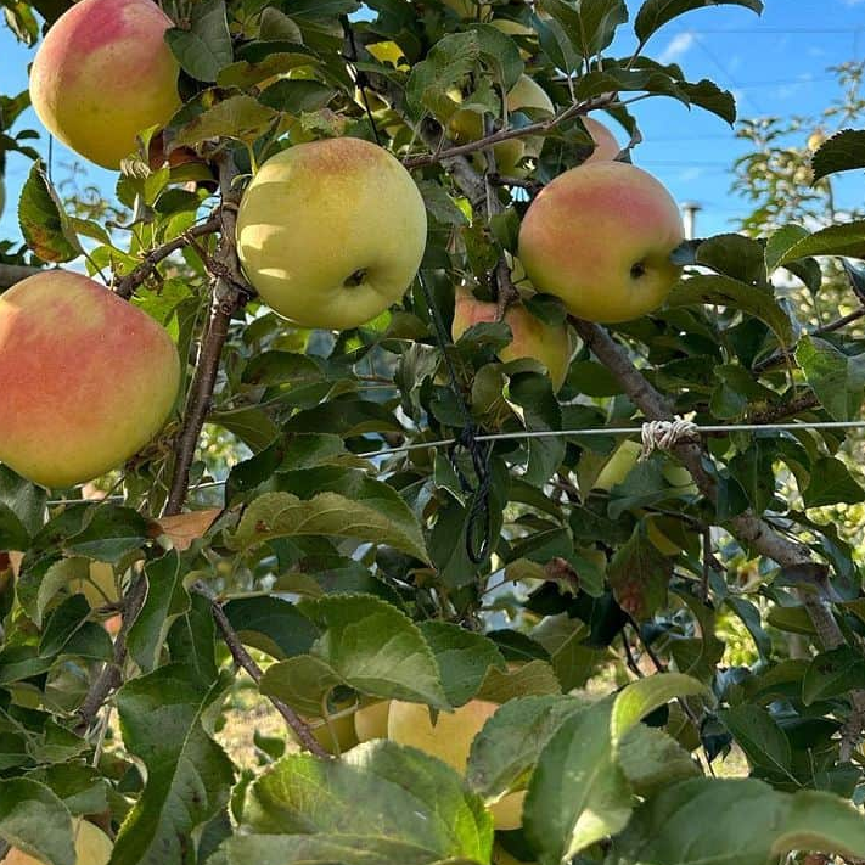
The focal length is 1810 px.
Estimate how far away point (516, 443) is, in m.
0.936
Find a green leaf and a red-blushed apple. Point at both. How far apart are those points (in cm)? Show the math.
Green leaf: pixel (357, 819), depth ≈ 51.7 cm
Red-blushed apple: pixel (65, 378), depth ≈ 79.7 cm
Gap in the image plane ≈ 15.0 cm
Depth gap = 79.7 - 51.7 = 28.0 cm
Distance = √(gap in the image plane² + depth gap²) = √(15.0² + 28.0²) = 31.8 cm
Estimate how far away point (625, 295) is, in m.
0.955
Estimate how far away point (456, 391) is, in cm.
89.9
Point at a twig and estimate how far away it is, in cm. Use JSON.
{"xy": [209, 349], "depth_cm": 79.8}
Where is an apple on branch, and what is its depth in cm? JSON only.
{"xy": [331, 232], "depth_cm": 77.3}
